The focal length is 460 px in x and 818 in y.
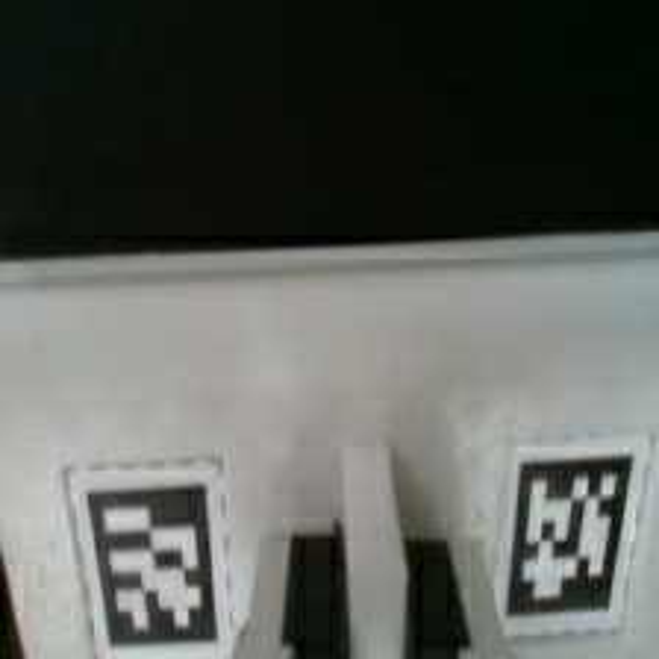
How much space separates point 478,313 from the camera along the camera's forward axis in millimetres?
102

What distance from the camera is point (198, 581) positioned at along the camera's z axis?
113 millimetres

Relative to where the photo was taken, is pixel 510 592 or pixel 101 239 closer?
pixel 101 239

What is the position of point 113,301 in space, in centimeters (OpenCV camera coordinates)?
(-4.7, -0.3, 9.8)

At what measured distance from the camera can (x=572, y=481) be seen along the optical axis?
0.11 m

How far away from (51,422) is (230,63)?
0.06 meters

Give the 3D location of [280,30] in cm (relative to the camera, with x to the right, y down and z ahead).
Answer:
(-1.0, -3.2, 8.9)

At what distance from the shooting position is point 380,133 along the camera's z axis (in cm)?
9.4

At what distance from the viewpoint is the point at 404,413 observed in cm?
10.7

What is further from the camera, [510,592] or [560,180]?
[510,592]

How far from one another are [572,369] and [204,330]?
0.08m

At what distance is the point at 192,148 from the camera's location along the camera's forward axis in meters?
0.09

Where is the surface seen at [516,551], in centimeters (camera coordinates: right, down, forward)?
(4.5, 3.2, 11.5)

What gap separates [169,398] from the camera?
10.4 cm

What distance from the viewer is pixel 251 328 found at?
0.331 ft

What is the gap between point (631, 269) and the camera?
10.1cm

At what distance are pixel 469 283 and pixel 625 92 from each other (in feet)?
0.12

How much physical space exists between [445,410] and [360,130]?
0.135ft

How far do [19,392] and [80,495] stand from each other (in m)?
0.02
